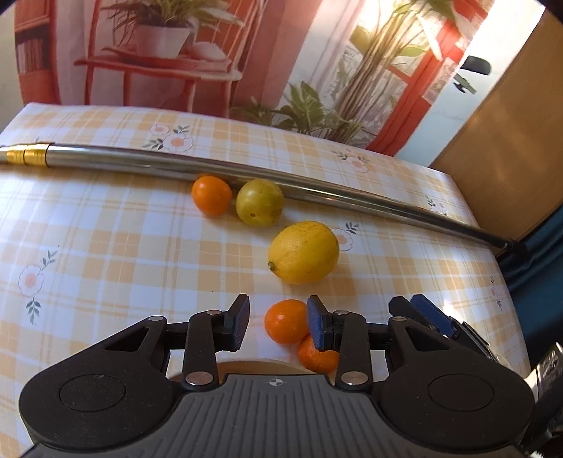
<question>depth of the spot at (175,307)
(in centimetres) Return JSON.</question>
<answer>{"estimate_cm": 19.5}</answer>
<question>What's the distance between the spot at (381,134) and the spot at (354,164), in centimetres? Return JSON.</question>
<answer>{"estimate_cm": 35.8}</answer>
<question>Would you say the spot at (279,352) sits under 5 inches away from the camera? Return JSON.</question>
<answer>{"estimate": false}</answer>
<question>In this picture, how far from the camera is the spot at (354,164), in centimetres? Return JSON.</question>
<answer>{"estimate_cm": 39.5}</answer>
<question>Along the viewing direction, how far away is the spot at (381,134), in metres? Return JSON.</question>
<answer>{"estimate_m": 0.658}</answer>
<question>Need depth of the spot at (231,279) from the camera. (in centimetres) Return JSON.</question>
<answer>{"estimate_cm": 22.5}</answer>
